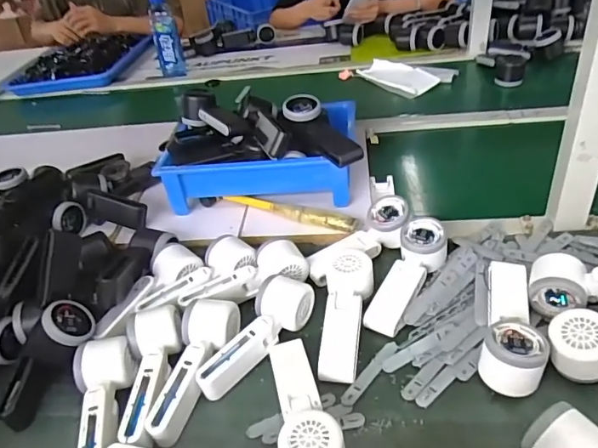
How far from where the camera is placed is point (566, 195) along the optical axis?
617 millimetres

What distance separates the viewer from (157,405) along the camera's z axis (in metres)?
0.497

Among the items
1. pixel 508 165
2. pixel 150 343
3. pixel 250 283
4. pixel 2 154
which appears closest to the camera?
pixel 150 343

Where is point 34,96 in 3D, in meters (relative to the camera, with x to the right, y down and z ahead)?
(-0.752, -0.363, 1.376)

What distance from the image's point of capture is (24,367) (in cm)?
55.1

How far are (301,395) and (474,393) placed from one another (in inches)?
7.02

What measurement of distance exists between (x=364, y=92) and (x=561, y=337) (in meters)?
0.796

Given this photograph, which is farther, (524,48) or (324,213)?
(524,48)

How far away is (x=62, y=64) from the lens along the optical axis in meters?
1.431

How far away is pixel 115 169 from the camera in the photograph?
840mm

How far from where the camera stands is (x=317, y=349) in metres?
0.540

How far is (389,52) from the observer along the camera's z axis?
1.283m

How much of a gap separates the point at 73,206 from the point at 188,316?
1.092 ft

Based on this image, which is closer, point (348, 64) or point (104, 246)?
point (104, 246)

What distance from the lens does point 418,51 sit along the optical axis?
4.134 ft

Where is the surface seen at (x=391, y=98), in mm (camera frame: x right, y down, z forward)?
(211, -287, 1097)

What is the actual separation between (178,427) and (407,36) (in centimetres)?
112.7

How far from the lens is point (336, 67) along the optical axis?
1.259 m

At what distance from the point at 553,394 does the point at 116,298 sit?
0.500 meters

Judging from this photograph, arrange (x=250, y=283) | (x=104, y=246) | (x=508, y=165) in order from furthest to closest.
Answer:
(x=508, y=165), (x=104, y=246), (x=250, y=283)

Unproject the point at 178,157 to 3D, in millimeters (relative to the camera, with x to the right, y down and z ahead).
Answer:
(-194, -107, 776)

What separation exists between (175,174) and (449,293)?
1.443 feet
